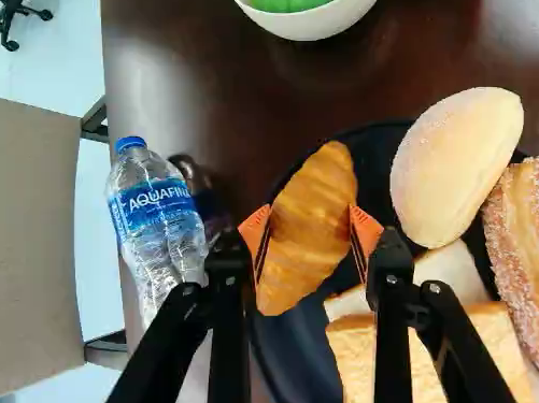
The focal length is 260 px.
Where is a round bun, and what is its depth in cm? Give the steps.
Location: (455, 152)
Endpoints: (404, 231), (495, 88)
Size in the image = √((495 − 404)² + (231 − 88)²) = 169 px
True size ≈ 11.0 cm
Depth = focal length × true size ÷ size in the image = 260 × 11.0 ÷ 169 = 16.9 cm
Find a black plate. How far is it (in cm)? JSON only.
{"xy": [291, 345], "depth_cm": 20.2}
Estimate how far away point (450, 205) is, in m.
0.161
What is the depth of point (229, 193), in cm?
25.6
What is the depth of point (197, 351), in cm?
22.7
